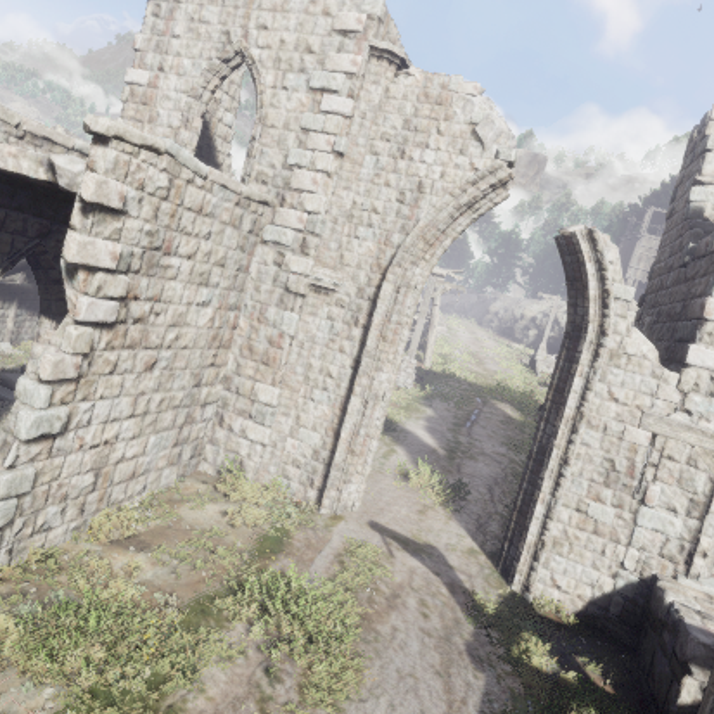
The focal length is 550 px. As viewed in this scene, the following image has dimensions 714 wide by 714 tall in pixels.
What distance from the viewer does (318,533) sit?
10.9 metres

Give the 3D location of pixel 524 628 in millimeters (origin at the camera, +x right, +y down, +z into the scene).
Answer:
(2759, 4514, 9936)

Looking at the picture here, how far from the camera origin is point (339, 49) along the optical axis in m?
11.1

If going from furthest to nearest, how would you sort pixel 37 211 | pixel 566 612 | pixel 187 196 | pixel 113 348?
pixel 566 612, pixel 37 211, pixel 187 196, pixel 113 348

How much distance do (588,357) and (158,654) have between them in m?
8.35

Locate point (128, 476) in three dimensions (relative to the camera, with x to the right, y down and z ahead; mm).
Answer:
(-4168, 2138, 9892)

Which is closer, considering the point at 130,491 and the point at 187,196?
the point at 187,196

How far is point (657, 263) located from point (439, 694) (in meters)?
12.0

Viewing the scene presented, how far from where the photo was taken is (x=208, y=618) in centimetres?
805

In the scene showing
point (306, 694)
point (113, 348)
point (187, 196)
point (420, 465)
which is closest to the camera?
point (306, 694)

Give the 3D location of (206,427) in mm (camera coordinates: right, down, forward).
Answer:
(-3341, 1523, 12041)

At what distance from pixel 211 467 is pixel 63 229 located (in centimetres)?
594

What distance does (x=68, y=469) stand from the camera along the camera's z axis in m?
8.35

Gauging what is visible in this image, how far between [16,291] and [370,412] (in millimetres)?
15679

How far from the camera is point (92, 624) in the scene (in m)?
6.81

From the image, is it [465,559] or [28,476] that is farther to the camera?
[465,559]

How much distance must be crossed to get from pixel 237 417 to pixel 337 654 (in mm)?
5502

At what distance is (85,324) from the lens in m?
7.75

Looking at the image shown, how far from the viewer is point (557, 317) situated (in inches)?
1819

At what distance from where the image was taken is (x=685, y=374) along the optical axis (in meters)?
10.1

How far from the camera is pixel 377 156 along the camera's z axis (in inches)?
450

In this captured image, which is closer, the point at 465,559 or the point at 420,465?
the point at 465,559

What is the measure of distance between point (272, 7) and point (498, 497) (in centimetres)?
1287
